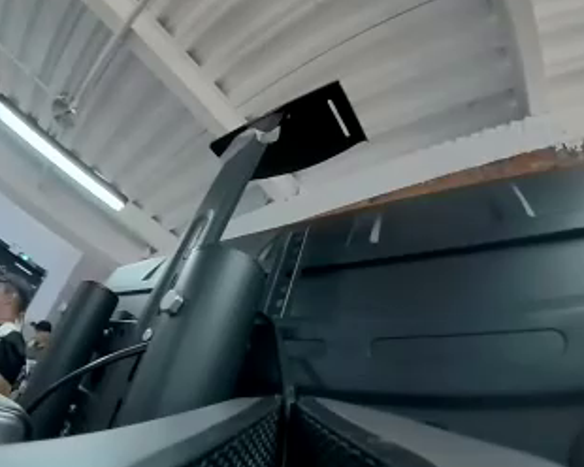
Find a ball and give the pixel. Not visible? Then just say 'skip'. skip
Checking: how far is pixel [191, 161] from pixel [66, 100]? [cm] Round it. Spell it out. Eighty-five centimetres.
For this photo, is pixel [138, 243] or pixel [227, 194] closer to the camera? Pixel [227, 194].
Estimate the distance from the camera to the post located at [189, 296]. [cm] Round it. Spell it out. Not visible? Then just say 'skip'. Fourteen centimetres.
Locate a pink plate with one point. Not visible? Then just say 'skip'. skip
